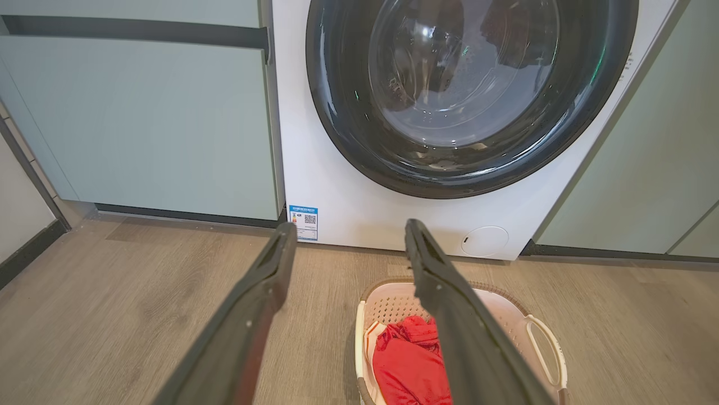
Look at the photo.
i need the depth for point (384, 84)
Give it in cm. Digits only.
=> 48
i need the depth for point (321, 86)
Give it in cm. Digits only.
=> 45
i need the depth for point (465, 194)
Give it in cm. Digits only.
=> 55
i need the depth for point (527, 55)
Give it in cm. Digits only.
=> 44
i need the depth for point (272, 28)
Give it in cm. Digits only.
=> 42
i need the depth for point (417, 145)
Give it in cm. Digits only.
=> 53
